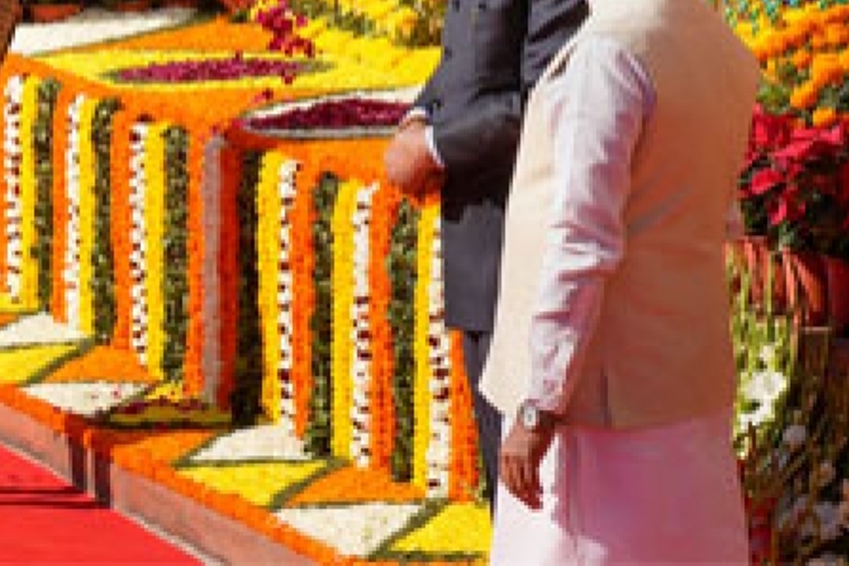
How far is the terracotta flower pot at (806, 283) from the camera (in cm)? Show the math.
Edge pixels: (802, 254), (812, 325)
True size ≈ 14.8 cm
Size in the image = √((812 - 802)² + (325 - 254)²) = 72 px
Focal length ≈ 3610 px
Distance from the camera = focal length · true size / size in the image = 3610 · 14.8 / 72 = 742.1 cm
